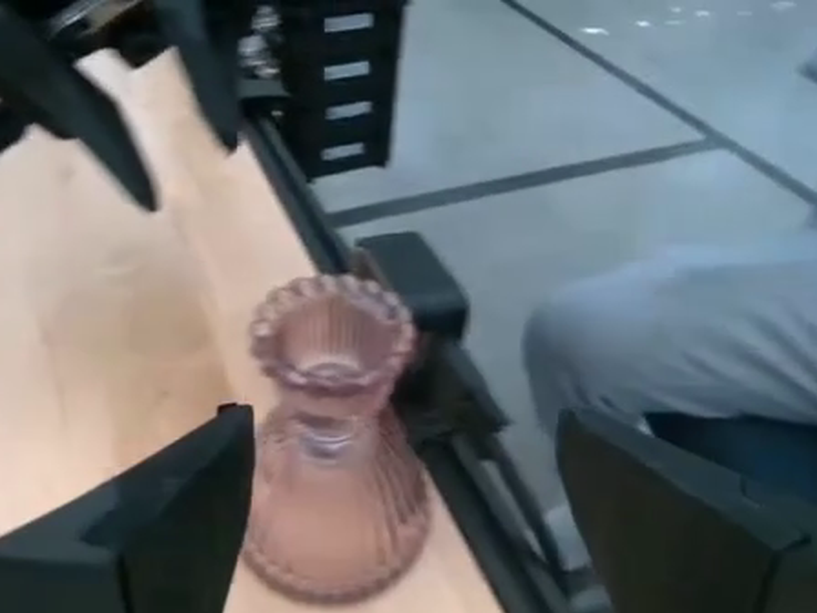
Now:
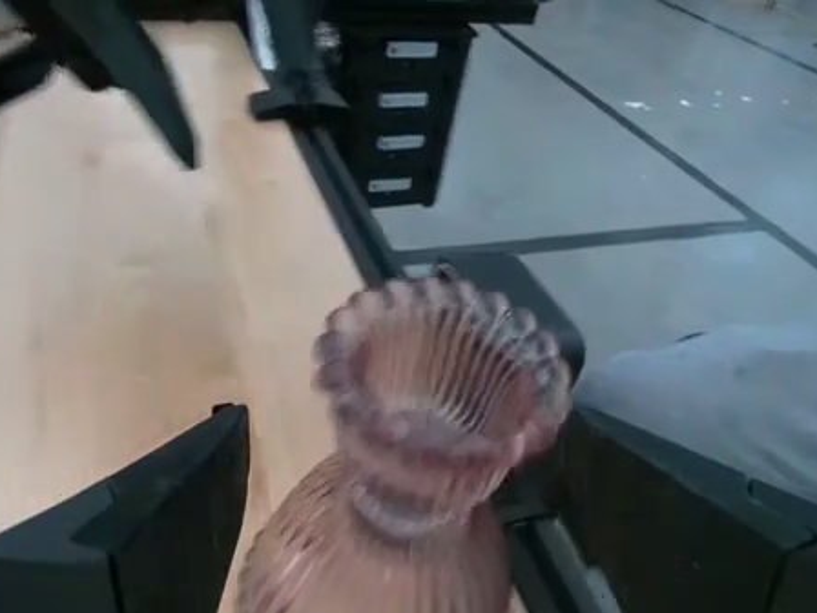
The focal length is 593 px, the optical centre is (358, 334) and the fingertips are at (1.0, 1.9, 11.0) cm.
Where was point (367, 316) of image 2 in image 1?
[284, 307]
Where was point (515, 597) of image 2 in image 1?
[433, 489]
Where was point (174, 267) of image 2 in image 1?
[150, 262]
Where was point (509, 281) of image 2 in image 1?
[409, 261]
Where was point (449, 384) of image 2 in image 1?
[345, 348]
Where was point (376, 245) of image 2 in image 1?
[319, 221]
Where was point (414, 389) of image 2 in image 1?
[323, 349]
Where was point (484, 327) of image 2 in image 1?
[365, 305]
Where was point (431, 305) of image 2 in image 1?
[329, 294]
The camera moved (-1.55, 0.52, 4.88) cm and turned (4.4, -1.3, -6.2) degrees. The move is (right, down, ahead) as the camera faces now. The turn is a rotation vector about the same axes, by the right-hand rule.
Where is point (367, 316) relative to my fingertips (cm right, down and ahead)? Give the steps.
In image 1: (284, 307)
Lens distortion: small
Corrected for the turn = (284, 307) rotated by (-4.4, 1.3, 6.2) degrees = (299, 345)
Disparity in x = 299 - 367 = -68 px
Pixels from centre = 299 - 358 = -59 px
Depth = (focal length * move right - pixels from centre * move ahead) / disparity = (593 * (-1.55) - (-59) * 4.88) / (-68) = (-919.15 - (-287.92)) / (-68) = -631.23 / (-68) = 9.3 cm
Right of the camera = (x - centre x) * depth / focal length = (367 - 358) * 9.3 / 593 = 0.1 cm
Down from the camera = (y - centre y) * depth / focal length = (316 - 334) * 9.3 / 593 = -0.3 cm
Offset = (right, down, depth) - fingertips = (0.1, -0.3, 9.3) - (1.0, 1.9, 11.0) = (-0.9, -2.2, -1.7) cm
Is that point where the fingertips would close? no
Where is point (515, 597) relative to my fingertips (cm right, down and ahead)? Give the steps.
In image 1: (433, 489)
Lens distortion: small
Corrected for the turn = (433, 489) rotated by (-4.4, 1.3, 6.2) degrees = (428, 547)
Disparity in x = 428 - 515 = -87 px
Pixels from centre = 428 - 358 = 70 px
Depth = (focal length * move right - pixels from centre * move ahead) / disparity = (593 * (-1.55) - 70 * 4.88) / (-87) = (-919.15 - 341.6) / (-87) = -1260.75 / (-87) = 14.5 cm
Right of the camera = (x - centre x) * depth / focal length = (515 - 358) * 14.5 / 593 = 3.8 cm
Down from the camera = (y - centre y) * depth / focal length = (597 - 334) * 14.5 / 593 = 6.4 cm
Offset = (right, down, depth) - fingertips = (3.8, 6.4, 14.5) - (1.0, 1.9, 11.0) = (2.8, 4.5, 3.5) cm
Is that point where the fingertips would close? no
